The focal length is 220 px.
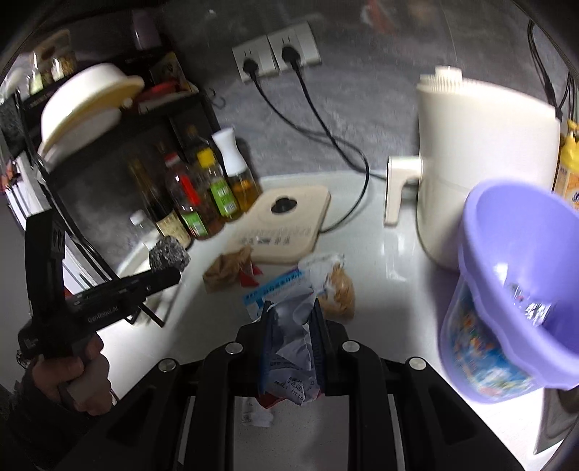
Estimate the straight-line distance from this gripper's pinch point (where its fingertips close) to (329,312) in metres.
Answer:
0.142

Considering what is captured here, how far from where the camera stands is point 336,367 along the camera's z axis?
0.067 meters

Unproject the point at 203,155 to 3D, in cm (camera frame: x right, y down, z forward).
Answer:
(-18.6, -20.1, 42.7)

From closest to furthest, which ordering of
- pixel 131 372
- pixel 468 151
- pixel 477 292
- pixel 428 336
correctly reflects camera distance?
pixel 477 292 < pixel 468 151 < pixel 428 336 < pixel 131 372

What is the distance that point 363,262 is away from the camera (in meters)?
0.330

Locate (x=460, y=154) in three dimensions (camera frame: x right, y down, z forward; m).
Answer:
(0.177, -0.096, 0.163)

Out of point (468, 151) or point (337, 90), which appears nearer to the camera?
point (468, 151)

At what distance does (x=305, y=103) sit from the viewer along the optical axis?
38.0cm

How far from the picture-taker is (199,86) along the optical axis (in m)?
0.402

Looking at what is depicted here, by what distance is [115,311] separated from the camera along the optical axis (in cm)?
11.6

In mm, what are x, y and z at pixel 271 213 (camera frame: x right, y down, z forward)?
(-37, -72, 458)

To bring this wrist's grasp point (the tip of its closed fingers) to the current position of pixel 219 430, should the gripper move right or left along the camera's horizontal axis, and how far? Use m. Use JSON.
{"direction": "left", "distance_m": 0.018}

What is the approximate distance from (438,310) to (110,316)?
341 mm

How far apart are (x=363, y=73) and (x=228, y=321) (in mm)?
487

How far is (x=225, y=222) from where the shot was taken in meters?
0.532

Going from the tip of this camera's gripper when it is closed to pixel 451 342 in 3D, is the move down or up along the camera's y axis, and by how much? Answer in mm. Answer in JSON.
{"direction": "down", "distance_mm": 53}

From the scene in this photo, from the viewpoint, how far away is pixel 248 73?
0.350 metres

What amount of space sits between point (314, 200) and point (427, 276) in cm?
27.0

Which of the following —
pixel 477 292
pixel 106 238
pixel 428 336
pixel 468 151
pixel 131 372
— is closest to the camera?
pixel 477 292

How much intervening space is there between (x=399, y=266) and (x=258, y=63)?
46.3cm

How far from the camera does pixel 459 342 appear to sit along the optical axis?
136 mm

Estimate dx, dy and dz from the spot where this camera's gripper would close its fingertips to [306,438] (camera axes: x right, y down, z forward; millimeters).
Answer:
(17, 164, 40)

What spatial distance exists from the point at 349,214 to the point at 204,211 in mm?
311

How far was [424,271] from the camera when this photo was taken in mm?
283

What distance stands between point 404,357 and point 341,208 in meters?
0.323

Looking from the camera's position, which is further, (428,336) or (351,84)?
(351,84)

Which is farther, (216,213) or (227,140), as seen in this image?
(216,213)
